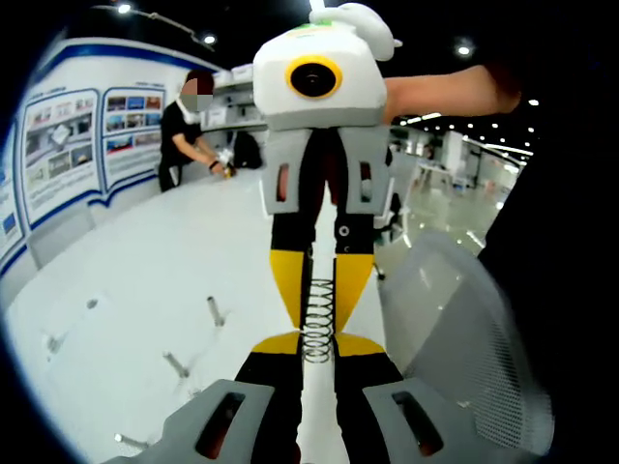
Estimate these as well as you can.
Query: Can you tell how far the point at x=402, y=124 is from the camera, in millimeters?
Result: approx. 4771 millimeters
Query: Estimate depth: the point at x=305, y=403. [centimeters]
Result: approx. 18.6 centimeters
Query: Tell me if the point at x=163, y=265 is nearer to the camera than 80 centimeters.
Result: yep
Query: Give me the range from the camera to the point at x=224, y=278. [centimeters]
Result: approx. 39.0 centimeters
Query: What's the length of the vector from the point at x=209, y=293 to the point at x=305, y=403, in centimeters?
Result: approx. 26.3 centimeters
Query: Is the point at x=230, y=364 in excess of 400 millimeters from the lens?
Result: nope
